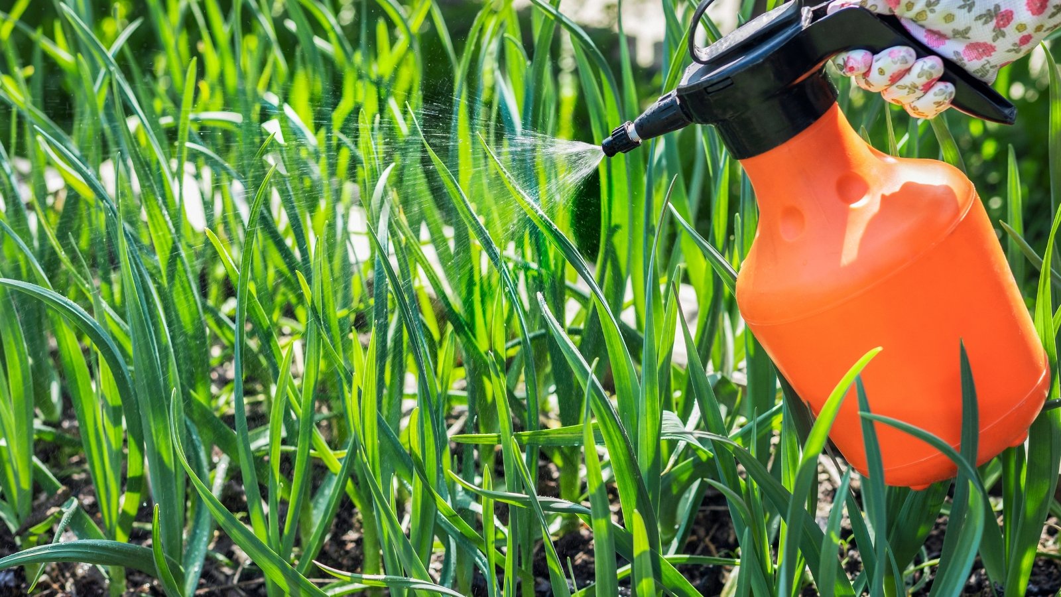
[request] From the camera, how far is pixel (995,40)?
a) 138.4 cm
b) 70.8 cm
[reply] b)
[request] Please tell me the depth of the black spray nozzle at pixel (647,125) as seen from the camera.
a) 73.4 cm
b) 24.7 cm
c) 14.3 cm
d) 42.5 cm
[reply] a)
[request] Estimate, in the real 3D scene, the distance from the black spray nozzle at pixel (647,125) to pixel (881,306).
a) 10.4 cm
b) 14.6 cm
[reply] b)
